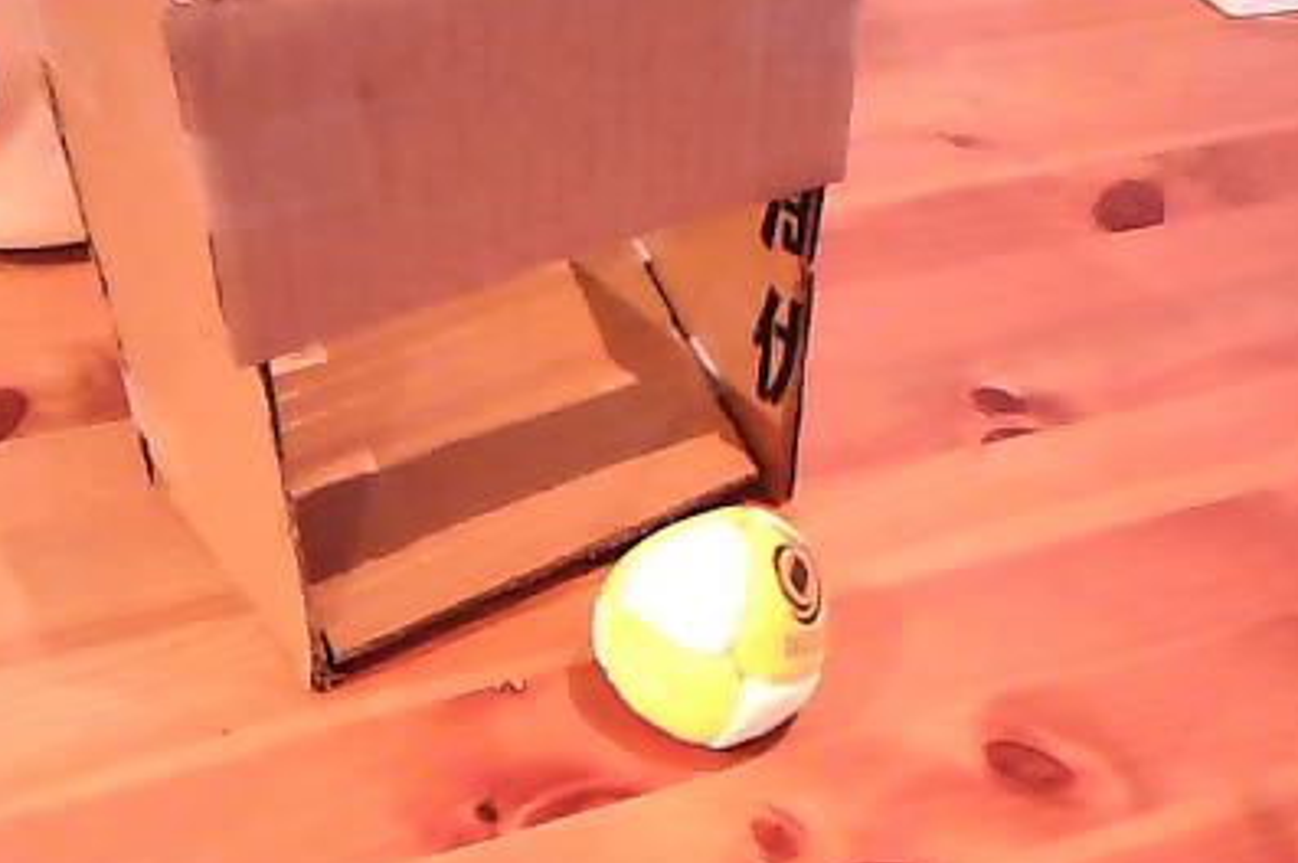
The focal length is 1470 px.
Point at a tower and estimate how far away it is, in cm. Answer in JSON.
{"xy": [436, 201], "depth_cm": 30.4}
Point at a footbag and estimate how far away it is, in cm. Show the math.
Pixel: (711, 626)
Edges: (676, 525), (748, 742)
Span in the image = sqrt((748 - 676)**2 + (742 - 525)**2) = 229 px
True span ~ 5.5 cm
Distance from the camera = focal length * true span / span in the image = 1470 * 5.5 / 229 = 35.3 cm
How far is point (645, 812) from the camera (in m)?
0.353
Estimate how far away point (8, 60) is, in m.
0.433
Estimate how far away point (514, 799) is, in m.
0.353
